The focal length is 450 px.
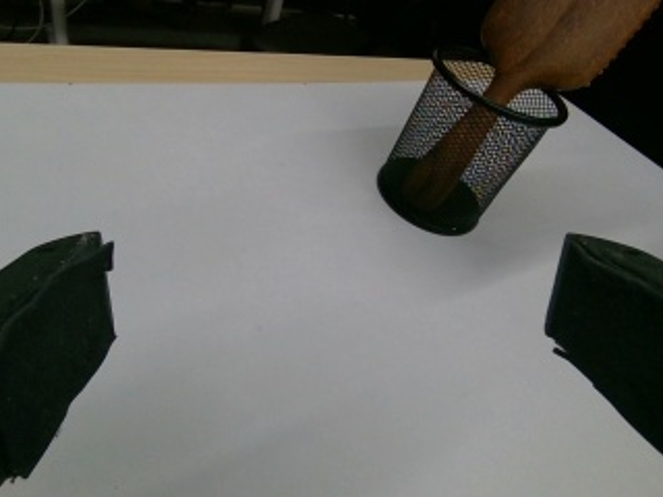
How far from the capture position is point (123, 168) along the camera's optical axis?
0.27 meters

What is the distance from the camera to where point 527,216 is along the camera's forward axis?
0.38 meters

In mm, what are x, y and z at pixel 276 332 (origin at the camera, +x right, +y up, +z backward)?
(-28, -42, -225)

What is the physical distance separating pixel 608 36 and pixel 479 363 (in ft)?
0.71

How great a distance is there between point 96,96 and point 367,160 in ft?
0.68

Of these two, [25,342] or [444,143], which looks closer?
[25,342]

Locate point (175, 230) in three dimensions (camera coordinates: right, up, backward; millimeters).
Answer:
(-88, 10, -247)

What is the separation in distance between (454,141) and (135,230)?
194mm

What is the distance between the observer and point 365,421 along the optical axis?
20.8cm

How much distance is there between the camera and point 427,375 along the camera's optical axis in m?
0.24

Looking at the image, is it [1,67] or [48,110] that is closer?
[48,110]

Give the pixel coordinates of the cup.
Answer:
(469, 145)

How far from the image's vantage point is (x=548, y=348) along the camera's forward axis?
0.927ft

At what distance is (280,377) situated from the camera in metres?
0.21

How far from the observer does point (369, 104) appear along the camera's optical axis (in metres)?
0.43

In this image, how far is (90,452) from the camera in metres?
0.16

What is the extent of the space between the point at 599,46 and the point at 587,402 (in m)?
0.21
